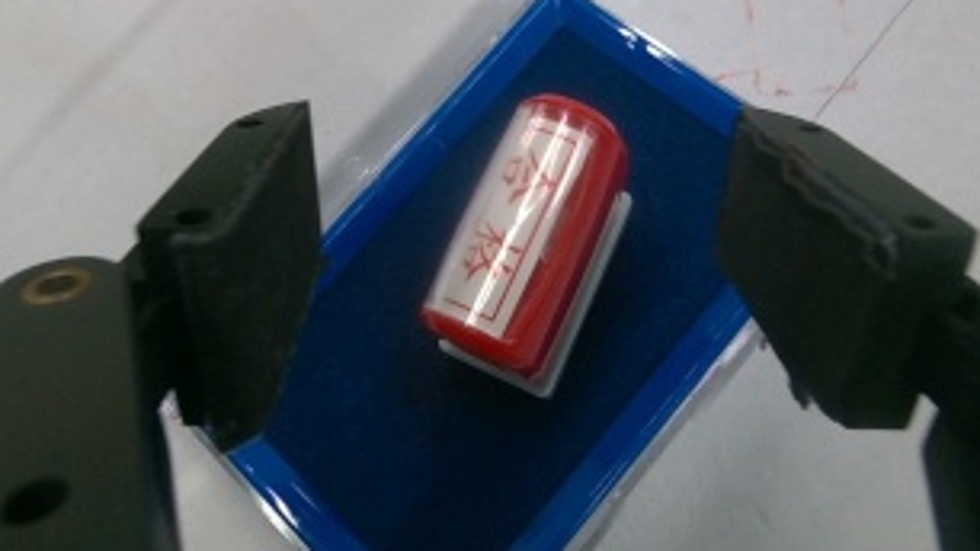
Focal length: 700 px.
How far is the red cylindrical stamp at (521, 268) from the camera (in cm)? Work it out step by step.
Actual size ≈ 5.1 cm
Opposite edges: (480, 366), (589, 110)
Apparent size = √((589 − 480)² + (366 − 110)²) = 278 px
Depth = focal length × actual size / apparent size = 700 × 5.1 / 278 = 12.8 cm
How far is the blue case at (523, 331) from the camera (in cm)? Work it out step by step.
Actual size ≈ 8.2 cm
Opposite edges: (358, 199), (656, 437)
Apparent size = √((656 − 358)² + (437 − 199)²) = 381 px
Depth = focal length × actual size / apparent size = 700 × 8.2 / 381 = 15.1 cm
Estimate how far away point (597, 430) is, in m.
0.142
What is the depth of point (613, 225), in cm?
13.3
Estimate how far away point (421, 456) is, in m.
0.146
